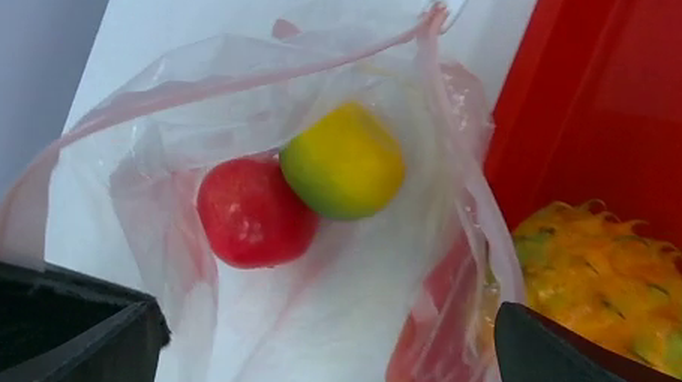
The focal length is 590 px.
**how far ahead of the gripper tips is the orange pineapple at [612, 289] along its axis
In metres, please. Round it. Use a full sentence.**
The forward distance from the fingertips along the gripper's axis to the orange pineapple at [612, 289] is 0.06 m.

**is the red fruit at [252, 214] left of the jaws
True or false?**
true

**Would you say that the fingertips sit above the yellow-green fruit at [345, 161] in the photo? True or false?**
False.

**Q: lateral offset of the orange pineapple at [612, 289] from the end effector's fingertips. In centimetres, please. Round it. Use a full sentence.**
The side offset from the fingertips to the orange pineapple at [612, 289] works out to 11 cm right.

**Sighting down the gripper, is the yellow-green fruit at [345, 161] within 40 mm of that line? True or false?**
false

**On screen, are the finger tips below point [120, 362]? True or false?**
False.

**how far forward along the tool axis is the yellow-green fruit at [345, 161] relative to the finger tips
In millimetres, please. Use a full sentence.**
The along-axis distance from the fingertips to the yellow-green fruit at [345, 161] works out to 165 mm.

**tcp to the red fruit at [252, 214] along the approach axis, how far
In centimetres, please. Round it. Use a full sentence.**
Only counting the approach direction, the red fruit at [252, 214] is forward of the fingertip plane by 16 cm.

